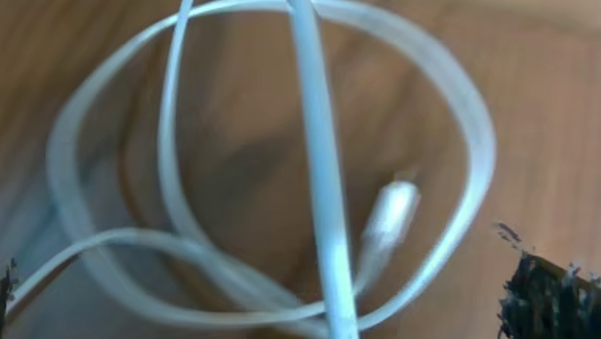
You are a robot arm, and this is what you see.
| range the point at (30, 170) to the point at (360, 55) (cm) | 12.2 |
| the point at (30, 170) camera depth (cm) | 17.0 |
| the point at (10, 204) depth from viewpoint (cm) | 16.7 |
